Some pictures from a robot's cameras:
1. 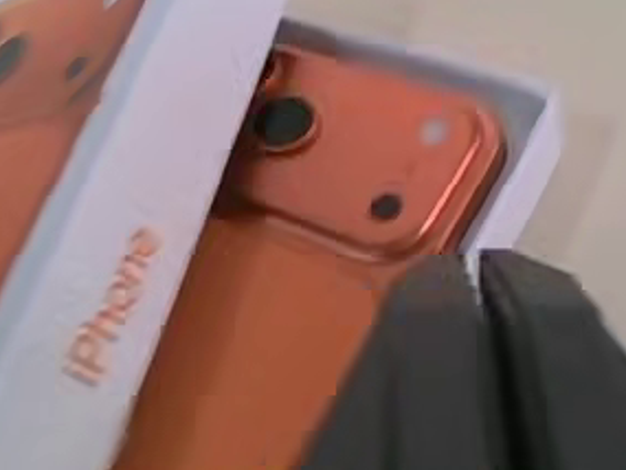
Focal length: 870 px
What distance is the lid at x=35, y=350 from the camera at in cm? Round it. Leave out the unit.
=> 13
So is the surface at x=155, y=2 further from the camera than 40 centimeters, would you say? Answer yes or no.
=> no
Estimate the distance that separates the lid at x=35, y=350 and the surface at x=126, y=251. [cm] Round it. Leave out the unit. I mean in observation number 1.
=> 2
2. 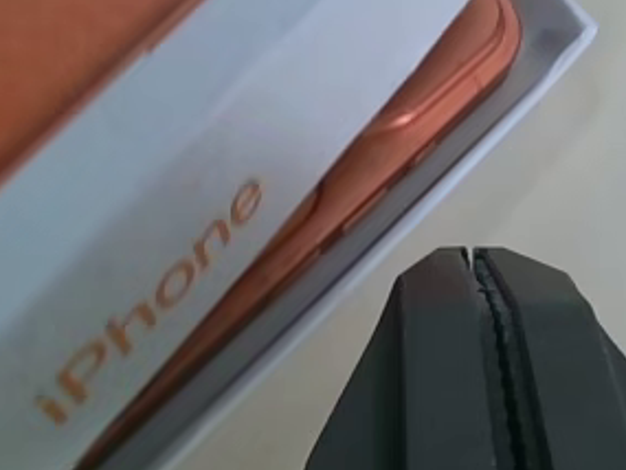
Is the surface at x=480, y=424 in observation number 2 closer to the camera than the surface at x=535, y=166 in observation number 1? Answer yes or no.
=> yes
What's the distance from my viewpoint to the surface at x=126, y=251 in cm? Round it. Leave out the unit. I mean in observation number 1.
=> 14
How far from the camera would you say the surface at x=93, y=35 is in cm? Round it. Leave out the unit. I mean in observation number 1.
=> 17
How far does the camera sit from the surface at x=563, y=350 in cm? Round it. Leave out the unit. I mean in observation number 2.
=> 7
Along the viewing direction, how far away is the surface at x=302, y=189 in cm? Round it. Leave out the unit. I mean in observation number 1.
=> 16
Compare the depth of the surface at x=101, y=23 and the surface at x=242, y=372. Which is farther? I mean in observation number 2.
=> surface at x=242, y=372
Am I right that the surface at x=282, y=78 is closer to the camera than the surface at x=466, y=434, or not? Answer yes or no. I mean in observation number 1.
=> no
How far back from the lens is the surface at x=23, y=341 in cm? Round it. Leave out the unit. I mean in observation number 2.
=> 8
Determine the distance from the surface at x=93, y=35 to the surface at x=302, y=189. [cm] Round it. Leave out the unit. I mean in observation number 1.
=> 5
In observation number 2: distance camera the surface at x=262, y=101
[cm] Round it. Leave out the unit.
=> 9
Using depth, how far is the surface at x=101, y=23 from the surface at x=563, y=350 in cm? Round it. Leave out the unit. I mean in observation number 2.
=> 6
